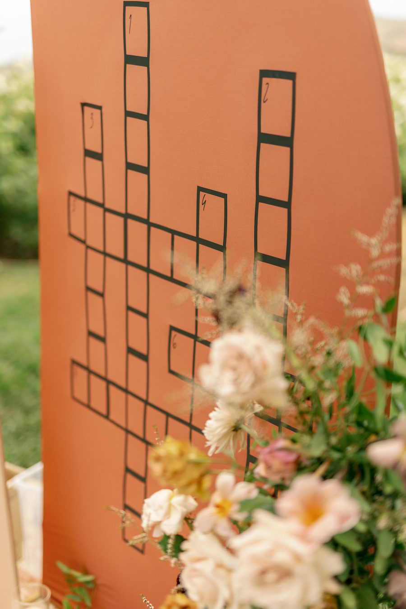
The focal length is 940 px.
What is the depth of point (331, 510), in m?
0.84
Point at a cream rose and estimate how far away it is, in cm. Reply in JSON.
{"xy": [246, 370], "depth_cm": 85.9}
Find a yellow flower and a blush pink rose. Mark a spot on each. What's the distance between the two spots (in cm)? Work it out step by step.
Yellow flower: pixel (181, 467), depth ≈ 94.1 cm
Blush pink rose: pixel (318, 508), depth ≈ 85.9 cm
Offset across the image ≈ 12.9 cm
Depth offset = 94.1 - 85.9 = 8.2 cm
Distance = √(offset across the image² + depth offset²) = √(12.9² + 8.2²) = 15.3 cm
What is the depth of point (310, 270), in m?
1.28
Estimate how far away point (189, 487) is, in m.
0.97
